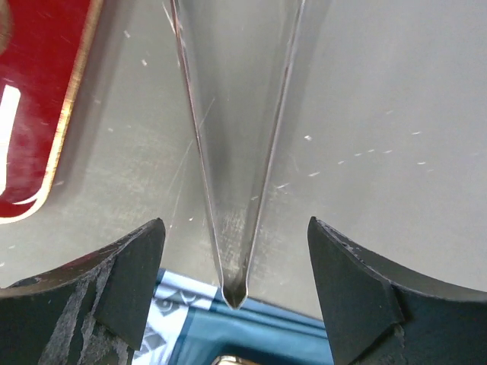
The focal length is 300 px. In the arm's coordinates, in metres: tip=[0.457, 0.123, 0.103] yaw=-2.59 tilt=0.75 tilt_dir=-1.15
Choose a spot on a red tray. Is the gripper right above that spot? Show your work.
Red tray: at (46, 34)
Spot straight below the gripper: (224, 197)
Error right in the picture ~ -0.118 m
Error up in the picture ~ 0.111 m
Picture right, in the arm's axes = (cos(yaw), sin(yaw)) = (cos(-2.59), sin(-2.59)) = (-0.852, -0.524)
Picture up, in the arm's axes = (-sin(yaw), cos(yaw)) = (0.524, -0.852)
Move = error right * picture right + error up * picture up = -0.118 * (-0.852, -0.524) + 0.111 * (0.524, -0.852) = (0.159, -0.033) m
New position = tip + move = (0.457, 0.123) + (0.159, -0.033) = (0.616, 0.090) m
Length of the move = sqrt(0.159**2 + (-0.033)**2) = 0.162 m
Lined up (within 0.02 m)? 0.162 >= 0.02, so no
